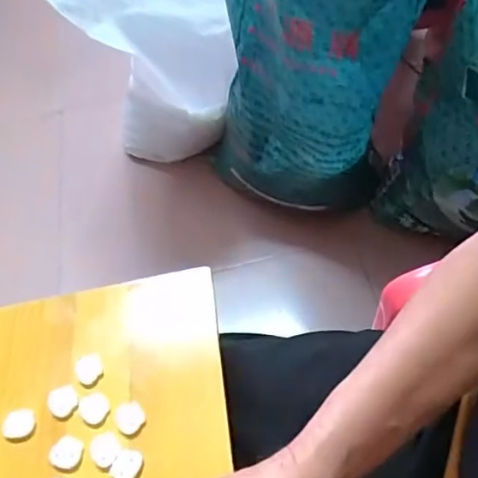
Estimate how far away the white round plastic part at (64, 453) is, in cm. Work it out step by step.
Edge pixels: (67, 435), (67, 472)
Real span ~ 2.7 cm
Apparent span = 472 - 435 = 37 px
Focal length ~ 520 px
Depth = focal length * real span / apparent span = 520 * 2.7 / 37 = 37.9 cm
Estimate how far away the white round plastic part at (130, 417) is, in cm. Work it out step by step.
Edge pixels: (130, 401), (130, 437)
Real span ~ 2.7 cm
Apparent span = 437 - 401 = 36 px
Depth = focal length * real span / apparent span = 520 * 2.7 / 36 = 39.0 cm
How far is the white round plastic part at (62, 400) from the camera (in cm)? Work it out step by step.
Edge pixels: (63, 385), (63, 420)
Real span ~ 2.7 cm
Apparent span = 420 - 385 = 35 px
Depth = focal length * real span / apparent span = 520 * 2.7 / 35 = 40.1 cm
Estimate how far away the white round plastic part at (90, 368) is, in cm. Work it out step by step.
Edge pixels: (88, 354), (88, 388)
Real span ~ 2.8 cm
Apparent span = 388 - 354 = 34 px
Depth = focal length * real span / apparent span = 520 * 2.8 / 34 = 42.8 cm
